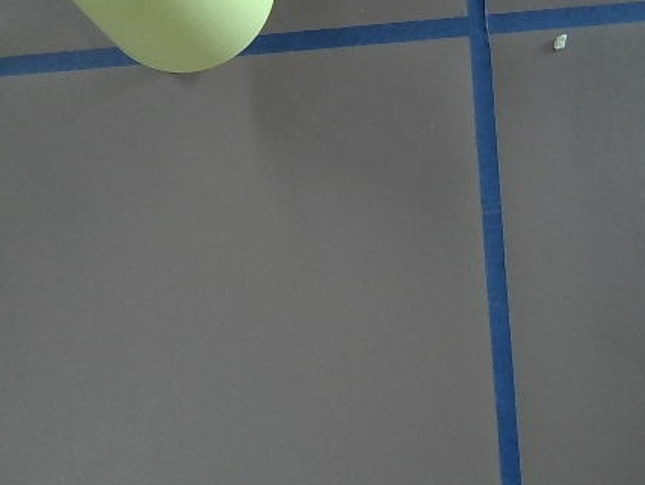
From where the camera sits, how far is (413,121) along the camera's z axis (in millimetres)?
349

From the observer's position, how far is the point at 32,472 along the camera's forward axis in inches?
14.76

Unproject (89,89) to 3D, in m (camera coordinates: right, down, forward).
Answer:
(-0.119, -0.078, 0.361)

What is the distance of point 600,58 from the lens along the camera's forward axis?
1.114 ft

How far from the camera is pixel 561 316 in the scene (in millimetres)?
348

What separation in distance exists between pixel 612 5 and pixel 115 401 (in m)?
0.320

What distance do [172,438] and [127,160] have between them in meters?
0.145

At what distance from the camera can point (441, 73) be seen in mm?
346

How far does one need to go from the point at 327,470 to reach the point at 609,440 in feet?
0.467

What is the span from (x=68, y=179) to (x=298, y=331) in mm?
141

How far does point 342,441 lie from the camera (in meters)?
0.361

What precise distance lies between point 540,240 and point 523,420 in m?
0.091

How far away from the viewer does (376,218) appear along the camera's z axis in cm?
35.3

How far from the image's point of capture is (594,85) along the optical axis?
0.341m

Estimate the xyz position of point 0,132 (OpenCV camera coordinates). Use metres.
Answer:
(-0.166, -0.057, 0.366)

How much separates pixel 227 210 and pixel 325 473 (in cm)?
14.3

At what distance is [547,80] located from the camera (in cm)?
34.2

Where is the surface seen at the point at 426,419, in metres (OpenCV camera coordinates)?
(0.053, 0.089, 0.357)
